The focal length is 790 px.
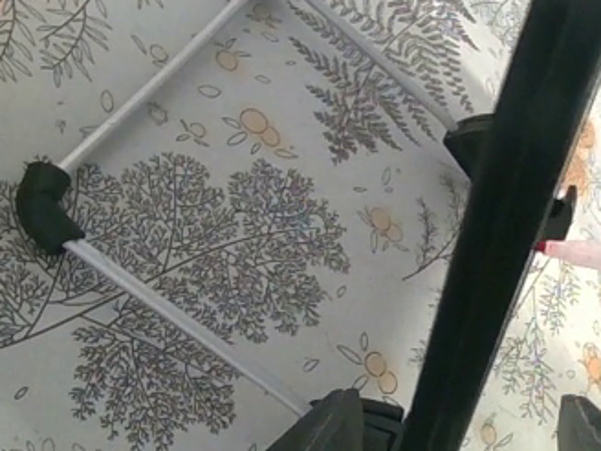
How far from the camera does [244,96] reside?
29.6 cm

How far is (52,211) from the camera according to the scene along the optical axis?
0.749 ft

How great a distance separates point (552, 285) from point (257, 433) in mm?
182

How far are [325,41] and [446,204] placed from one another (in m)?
0.08

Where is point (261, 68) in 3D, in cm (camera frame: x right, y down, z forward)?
(-1.2, -5.7, 30.7)

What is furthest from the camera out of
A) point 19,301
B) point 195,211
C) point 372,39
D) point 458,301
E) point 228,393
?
point 372,39

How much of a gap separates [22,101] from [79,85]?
0.02 metres

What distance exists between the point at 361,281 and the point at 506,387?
0.08m

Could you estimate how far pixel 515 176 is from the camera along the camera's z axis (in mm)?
82

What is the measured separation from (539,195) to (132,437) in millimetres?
164

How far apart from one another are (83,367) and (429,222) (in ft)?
0.51

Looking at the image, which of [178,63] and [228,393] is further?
[178,63]

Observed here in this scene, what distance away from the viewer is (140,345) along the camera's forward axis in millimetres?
232

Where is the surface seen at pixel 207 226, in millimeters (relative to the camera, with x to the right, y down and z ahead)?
(-28, 1, 263)

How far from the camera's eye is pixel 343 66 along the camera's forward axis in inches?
13.25

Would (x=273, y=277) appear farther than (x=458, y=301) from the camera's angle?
Yes

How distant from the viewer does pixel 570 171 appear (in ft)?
1.36

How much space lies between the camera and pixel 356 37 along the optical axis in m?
0.31

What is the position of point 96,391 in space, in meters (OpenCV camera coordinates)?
(-0.052, 0.044, 0.219)

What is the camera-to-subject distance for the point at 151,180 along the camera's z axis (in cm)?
25.8

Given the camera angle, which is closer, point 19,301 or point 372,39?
point 19,301

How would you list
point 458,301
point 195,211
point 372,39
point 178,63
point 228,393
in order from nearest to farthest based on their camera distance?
point 458,301 → point 228,393 → point 195,211 → point 178,63 → point 372,39

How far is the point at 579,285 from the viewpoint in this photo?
37.4 cm
